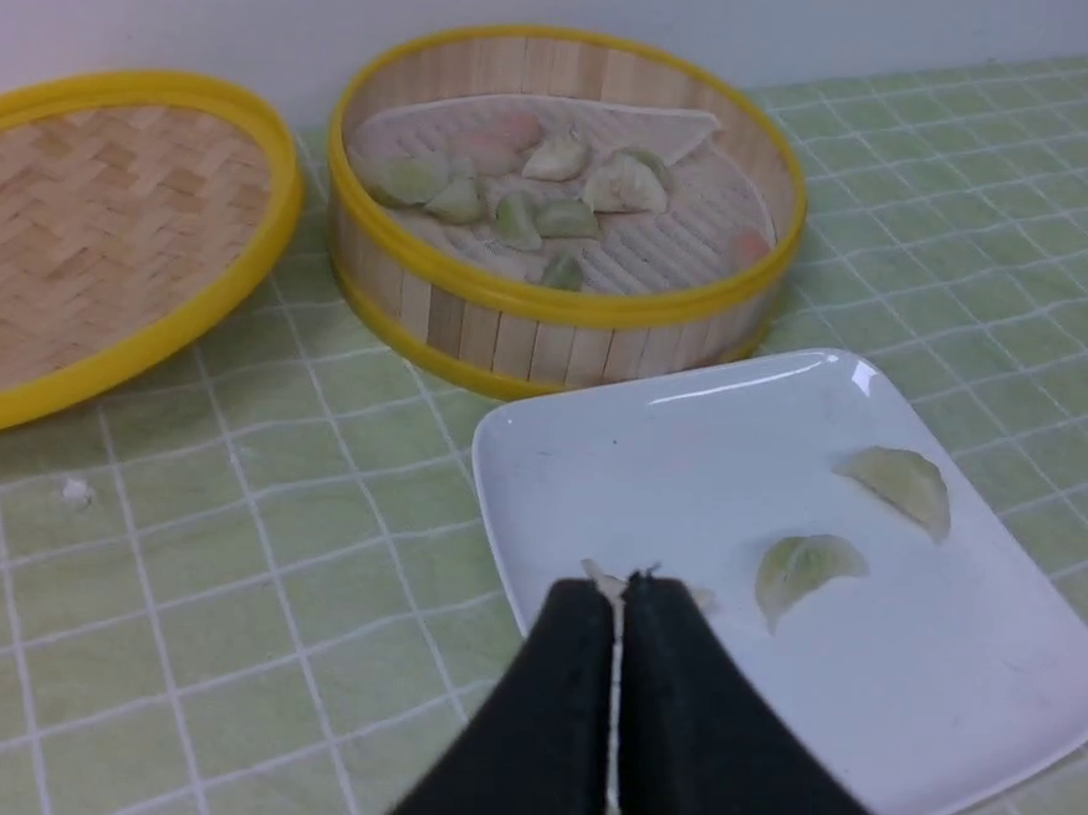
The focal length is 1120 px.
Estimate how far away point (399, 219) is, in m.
0.568
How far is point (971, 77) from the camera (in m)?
0.914
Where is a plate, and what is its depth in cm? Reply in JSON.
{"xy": [933, 673], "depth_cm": 47.0}
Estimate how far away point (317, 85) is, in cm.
67.0
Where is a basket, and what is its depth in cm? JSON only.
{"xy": [512, 338], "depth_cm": 52.5}
